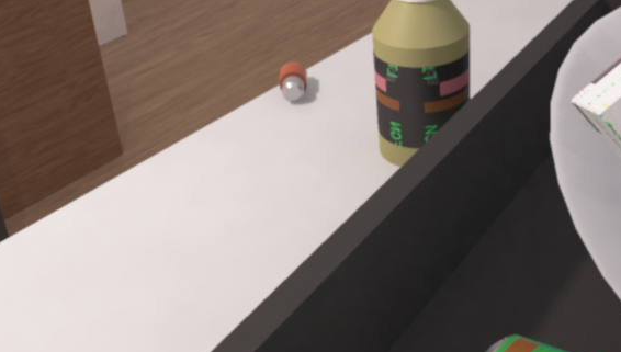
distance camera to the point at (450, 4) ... 53.7 cm
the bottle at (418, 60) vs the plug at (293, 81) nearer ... The bottle
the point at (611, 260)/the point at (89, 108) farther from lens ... The point at (89, 108)
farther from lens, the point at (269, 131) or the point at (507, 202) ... The point at (269, 131)
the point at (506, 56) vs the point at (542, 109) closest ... The point at (542, 109)
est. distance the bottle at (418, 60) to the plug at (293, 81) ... 13.8 cm
